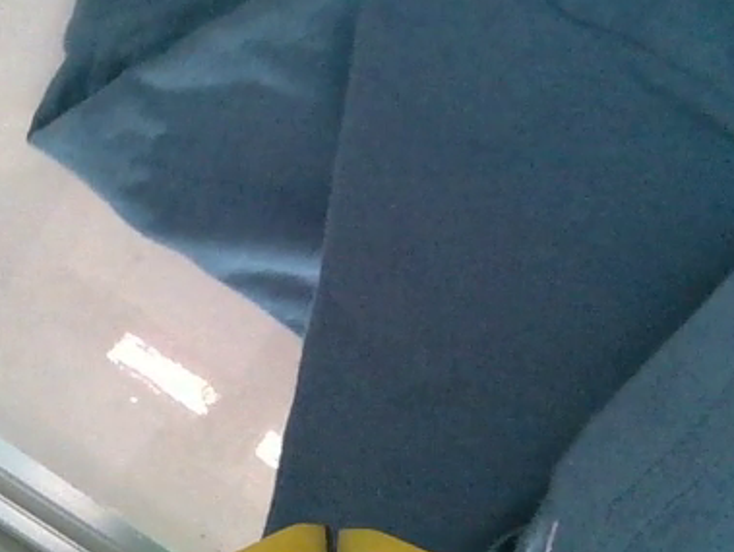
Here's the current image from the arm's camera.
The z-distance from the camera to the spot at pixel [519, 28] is 196 mm.
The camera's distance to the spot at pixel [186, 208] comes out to 203 mm.
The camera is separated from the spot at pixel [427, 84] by 194 mm.
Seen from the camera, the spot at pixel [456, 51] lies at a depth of 195 mm.
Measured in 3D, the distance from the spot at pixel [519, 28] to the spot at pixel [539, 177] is 38 mm.
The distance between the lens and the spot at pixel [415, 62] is 194 mm.
